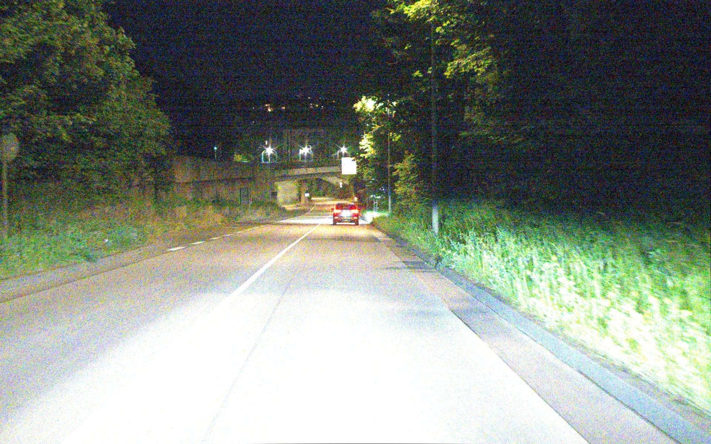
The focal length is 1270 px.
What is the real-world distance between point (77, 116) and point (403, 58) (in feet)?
105

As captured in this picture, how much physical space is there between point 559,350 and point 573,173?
14321 millimetres

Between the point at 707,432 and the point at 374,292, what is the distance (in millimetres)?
13550

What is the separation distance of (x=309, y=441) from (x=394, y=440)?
21.5 inches

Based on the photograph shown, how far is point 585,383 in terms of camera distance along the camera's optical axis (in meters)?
10.7

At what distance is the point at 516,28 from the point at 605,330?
1790cm

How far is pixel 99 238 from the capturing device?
28.2 m

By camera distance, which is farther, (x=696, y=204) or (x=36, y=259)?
(x=36, y=259)

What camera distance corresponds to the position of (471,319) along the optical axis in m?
16.3

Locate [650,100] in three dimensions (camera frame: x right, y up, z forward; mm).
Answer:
(5674, 2227, 24203)

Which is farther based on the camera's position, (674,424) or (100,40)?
(100,40)

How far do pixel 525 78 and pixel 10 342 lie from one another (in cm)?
1966

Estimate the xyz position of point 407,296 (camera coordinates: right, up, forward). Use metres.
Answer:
(0.86, -1.25, 20.15)

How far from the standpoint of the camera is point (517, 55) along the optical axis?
112 ft

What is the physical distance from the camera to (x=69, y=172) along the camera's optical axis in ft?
139

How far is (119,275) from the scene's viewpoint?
998 inches

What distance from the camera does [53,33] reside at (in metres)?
26.8

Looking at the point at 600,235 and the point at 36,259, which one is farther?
the point at 36,259

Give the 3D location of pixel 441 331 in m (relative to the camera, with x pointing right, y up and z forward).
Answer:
(1.04, -1.33, 14.90)

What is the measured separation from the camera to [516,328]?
1509 cm

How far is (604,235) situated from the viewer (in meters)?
21.0

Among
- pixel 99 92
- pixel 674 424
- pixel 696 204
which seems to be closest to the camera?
pixel 674 424

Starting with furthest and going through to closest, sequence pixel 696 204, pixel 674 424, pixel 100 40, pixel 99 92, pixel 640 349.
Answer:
pixel 99 92
pixel 100 40
pixel 696 204
pixel 640 349
pixel 674 424
